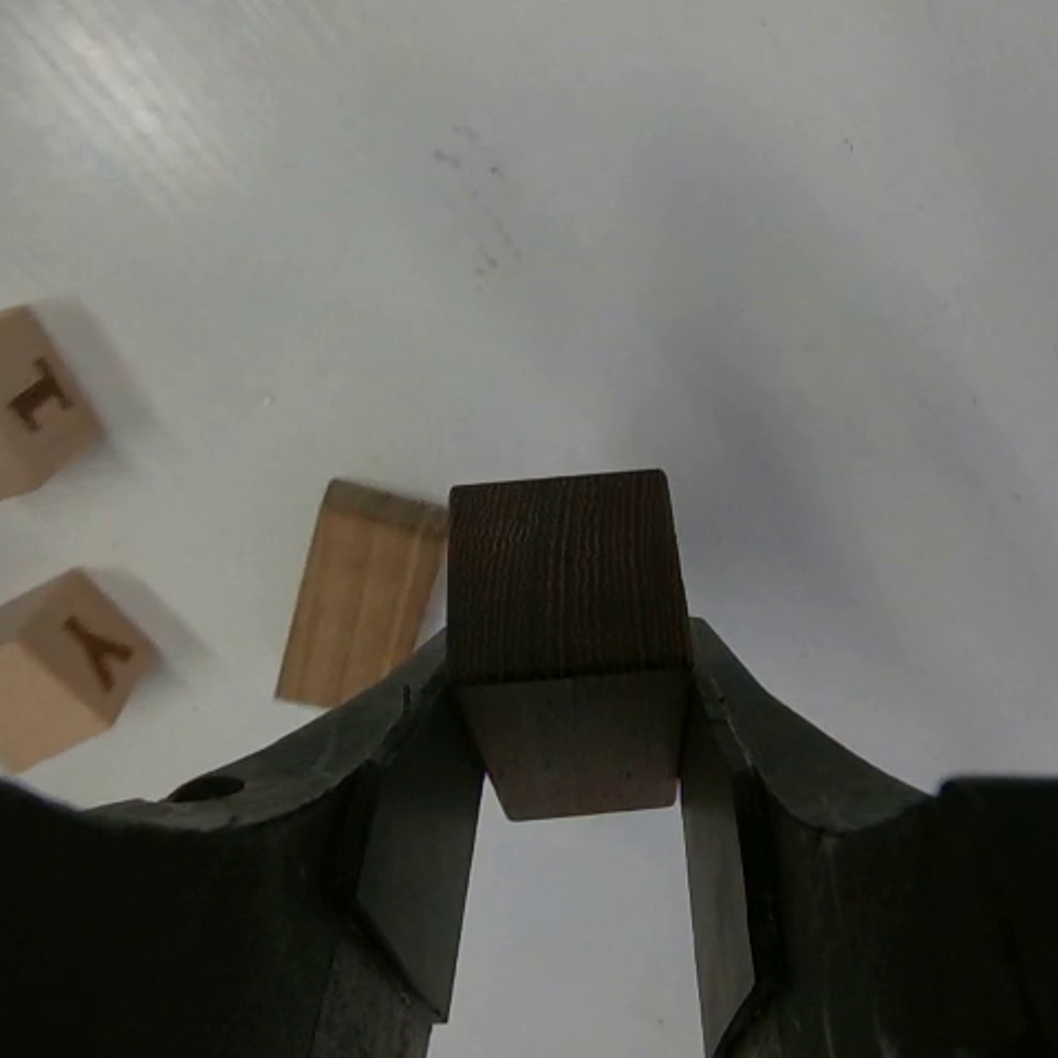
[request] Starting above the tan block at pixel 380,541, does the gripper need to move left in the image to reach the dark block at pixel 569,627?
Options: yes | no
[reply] no
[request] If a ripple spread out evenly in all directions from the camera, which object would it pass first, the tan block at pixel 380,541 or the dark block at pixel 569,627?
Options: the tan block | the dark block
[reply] the dark block
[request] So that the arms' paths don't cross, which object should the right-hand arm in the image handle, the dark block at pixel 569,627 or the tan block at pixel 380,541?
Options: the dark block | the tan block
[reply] the dark block
